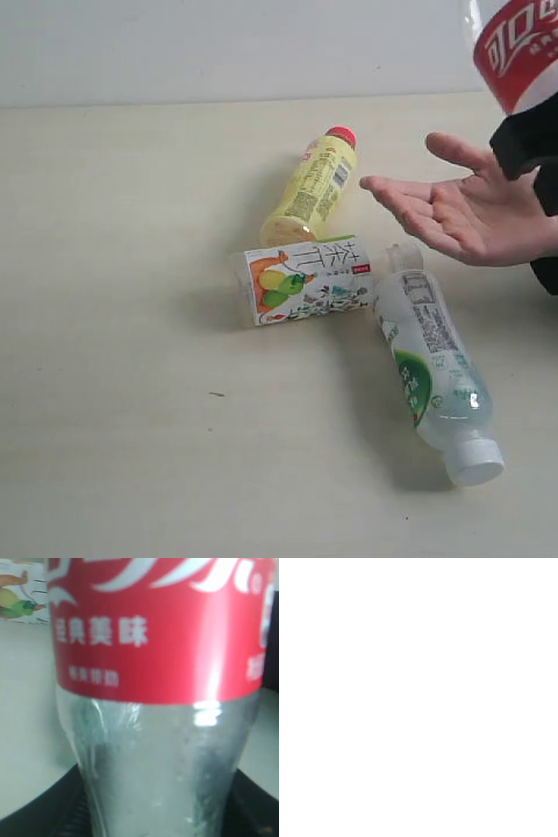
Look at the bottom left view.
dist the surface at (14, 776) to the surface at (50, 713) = 84 millimeters
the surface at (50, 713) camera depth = 359 millimeters
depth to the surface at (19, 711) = 359 millimeters
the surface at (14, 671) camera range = 361 millimeters
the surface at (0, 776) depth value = 355 millimeters
